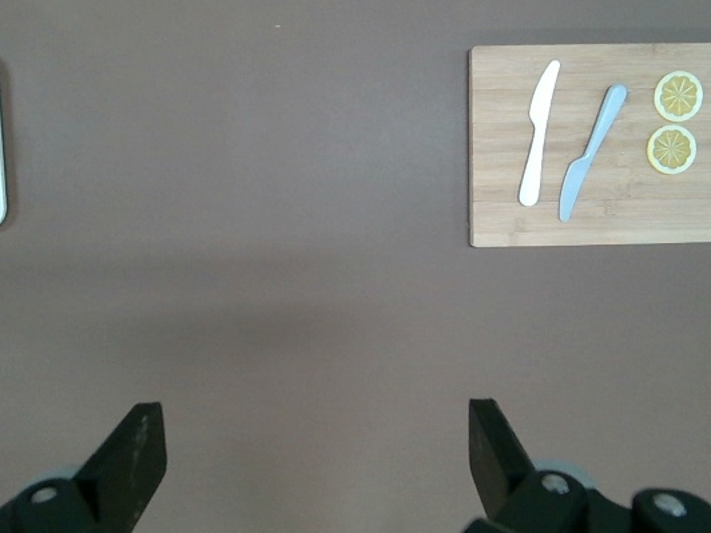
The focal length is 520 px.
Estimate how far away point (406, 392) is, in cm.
65.0
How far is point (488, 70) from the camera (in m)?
0.608
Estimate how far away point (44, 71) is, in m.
0.615
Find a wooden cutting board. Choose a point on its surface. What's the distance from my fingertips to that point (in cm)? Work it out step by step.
Where the fingertips would meet: pixel (316, 409), depth ~ 16.4 cm
Wooden cutting board: pixel (628, 205), depth ~ 62.2 cm
Ahead = object depth - fingertip depth = 62.2 - 16.4 = 45.8 cm
Right of the fingertips ~ 34.7 cm
Down from the fingertips ~ -7.9 cm
Total distance = sqrt(ahead**2 + right**2 + down**2) = sqrt(45.8**2 + 34.7**2 + (-7.9)**2) = 58.0 cm
